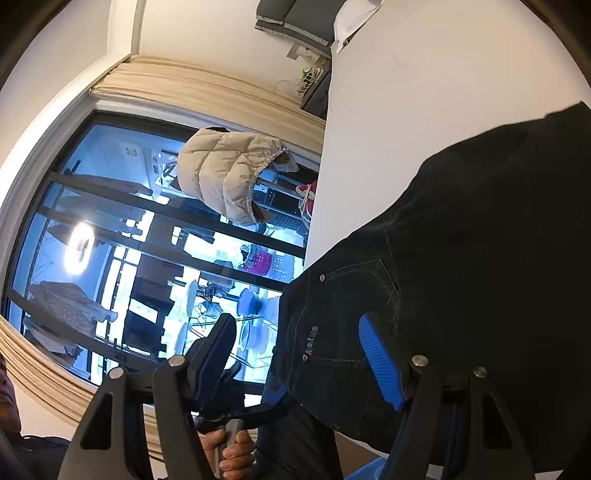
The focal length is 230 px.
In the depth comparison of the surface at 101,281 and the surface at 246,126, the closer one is the surface at 246,126.
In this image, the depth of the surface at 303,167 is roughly 1.73 m.
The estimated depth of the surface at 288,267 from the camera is 2.52 m.
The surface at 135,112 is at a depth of 1.19 m.
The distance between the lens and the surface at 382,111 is 0.34 m.
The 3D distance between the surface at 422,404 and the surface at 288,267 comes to 2.47 m.
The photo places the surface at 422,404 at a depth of 0.05 m.
